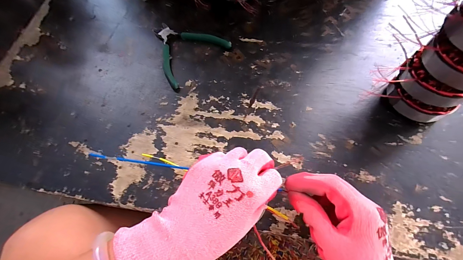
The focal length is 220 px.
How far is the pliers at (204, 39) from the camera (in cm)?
41.7
